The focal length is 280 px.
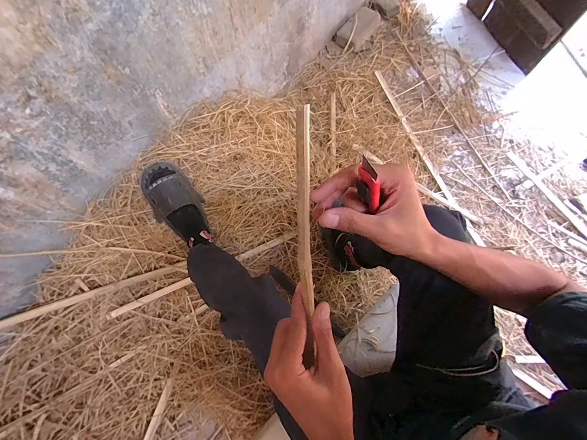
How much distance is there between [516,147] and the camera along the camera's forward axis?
1.050 m

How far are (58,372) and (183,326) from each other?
36.8 centimetres

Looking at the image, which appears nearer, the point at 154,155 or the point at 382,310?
the point at 382,310

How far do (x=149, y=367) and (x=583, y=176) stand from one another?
5.070ft

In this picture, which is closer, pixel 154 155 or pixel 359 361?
pixel 359 361

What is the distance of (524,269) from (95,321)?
102.1 centimetres

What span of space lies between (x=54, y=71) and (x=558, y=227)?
1.432 metres

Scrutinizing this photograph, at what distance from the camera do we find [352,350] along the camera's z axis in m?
0.658

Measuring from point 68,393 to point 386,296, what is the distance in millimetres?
906

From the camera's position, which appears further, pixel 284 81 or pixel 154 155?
pixel 284 81

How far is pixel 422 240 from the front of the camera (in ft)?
0.954

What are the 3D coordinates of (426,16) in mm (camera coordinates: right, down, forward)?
(602, -924, 1276)

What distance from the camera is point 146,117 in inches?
30.80

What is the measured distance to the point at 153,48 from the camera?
2.258 ft

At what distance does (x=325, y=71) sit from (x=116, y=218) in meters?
0.976

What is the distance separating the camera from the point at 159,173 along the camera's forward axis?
776 millimetres

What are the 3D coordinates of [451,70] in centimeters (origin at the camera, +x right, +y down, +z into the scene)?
(65.8, -62.3, 117.3)

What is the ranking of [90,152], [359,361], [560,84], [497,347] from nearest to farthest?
[497,347], [359,361], [90,152], [560,84]

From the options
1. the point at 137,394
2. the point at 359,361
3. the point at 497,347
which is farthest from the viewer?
the point at 137,394

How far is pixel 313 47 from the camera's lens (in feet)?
3.873

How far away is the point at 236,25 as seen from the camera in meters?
0.824

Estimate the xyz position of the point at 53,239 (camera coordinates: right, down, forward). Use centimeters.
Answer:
(-67.0, 5.5, 78.4)

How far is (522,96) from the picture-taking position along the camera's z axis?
109.8cm
